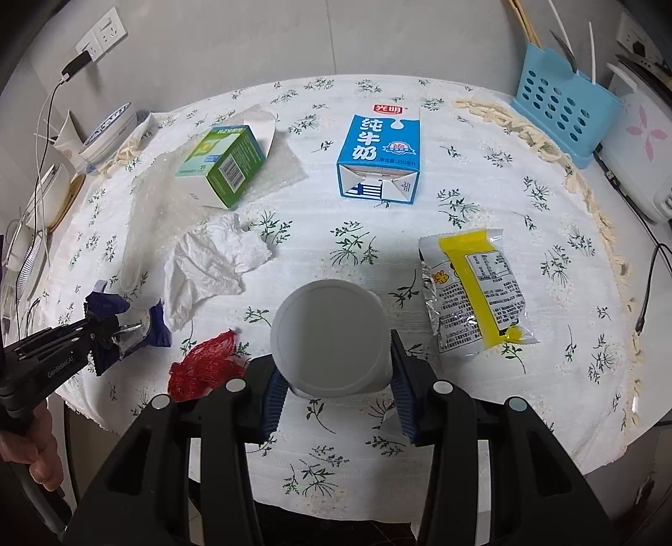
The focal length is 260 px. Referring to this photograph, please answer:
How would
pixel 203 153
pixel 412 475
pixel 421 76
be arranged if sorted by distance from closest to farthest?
pixel 412 475
pixel 203 153
pixel 421 76

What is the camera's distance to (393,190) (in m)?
0.204

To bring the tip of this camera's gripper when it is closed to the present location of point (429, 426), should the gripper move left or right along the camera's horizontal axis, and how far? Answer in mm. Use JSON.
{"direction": "right", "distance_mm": 24}

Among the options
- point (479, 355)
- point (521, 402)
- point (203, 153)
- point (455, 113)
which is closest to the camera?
point (521, 402)

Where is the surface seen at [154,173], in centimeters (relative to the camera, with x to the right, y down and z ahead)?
(-28.0, -15.0, 28.9)

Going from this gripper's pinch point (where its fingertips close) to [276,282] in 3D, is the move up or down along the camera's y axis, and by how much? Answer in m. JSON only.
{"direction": "up", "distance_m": 0.030}

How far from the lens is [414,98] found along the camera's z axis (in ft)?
0.979

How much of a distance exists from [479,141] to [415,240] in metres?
0.178

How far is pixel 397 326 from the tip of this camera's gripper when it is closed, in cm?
5.8

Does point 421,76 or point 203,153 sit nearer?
point 203,153

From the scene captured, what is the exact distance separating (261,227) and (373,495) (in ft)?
0.762

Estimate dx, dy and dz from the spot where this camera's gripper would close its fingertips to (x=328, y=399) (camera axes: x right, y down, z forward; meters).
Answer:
(-0.010, 0.048, 0.030)

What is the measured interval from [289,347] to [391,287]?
0.409 ft

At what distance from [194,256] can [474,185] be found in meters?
0.254

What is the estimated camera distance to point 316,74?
0.346 meters

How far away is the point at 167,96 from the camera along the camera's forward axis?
1.162ft

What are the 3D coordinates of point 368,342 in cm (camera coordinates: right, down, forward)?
(0.8, 2.0, 7.4)

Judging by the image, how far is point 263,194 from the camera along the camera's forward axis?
231mm

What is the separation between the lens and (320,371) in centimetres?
7.1

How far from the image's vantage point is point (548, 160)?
22.9cm

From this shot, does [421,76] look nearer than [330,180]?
No

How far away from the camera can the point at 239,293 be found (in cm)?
19.6

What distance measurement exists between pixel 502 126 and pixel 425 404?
368 millimetres

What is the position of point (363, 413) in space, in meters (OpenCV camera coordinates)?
(0.014, 0.091, 0.152)

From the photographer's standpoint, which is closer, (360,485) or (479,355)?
(360,485)

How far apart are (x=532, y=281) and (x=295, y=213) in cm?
21.5

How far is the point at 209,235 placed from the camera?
0.183 metres
